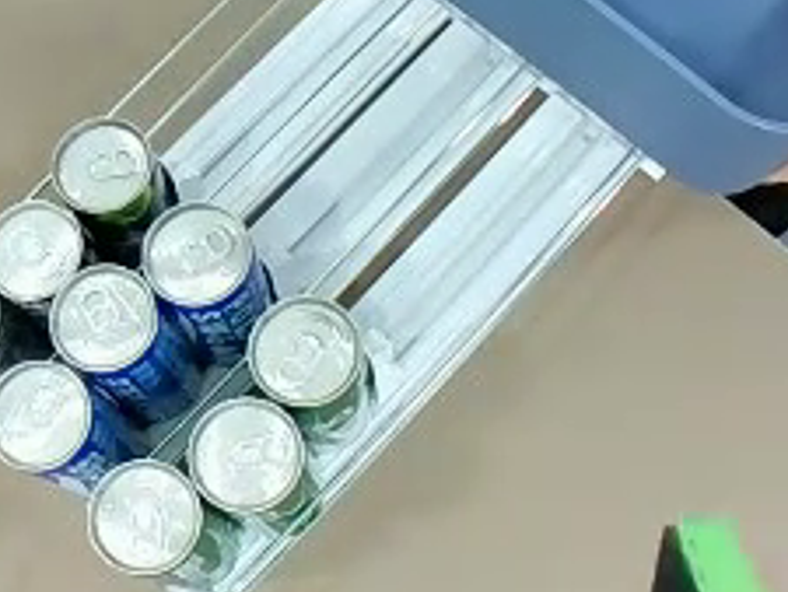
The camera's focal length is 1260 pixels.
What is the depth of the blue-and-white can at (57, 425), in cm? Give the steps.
Physical size ≈ 5.0 cm
Endpoints: (14, 468), (89, 394)
Size in the image = √((89 - 14)² + (468 - 394)²) = 105 px
Distance from the camera = focal length · physical size / size in the image = 1260 · 5.0 / 105 = 60.0 cm
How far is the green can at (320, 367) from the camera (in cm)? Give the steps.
Physical size ≈ 6.7 cm
Endpoints: (267, 314), (366, 413)
Size in the image = √((366 - 267)² + (413 - 314)²) = 140 px
Distance from the camera = focal length · physical size / size in the image = 1260 · 6.7 / 140 = 60.3 cm
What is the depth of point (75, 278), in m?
0.583
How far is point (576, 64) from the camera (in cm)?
47.6
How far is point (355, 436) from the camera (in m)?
0.680
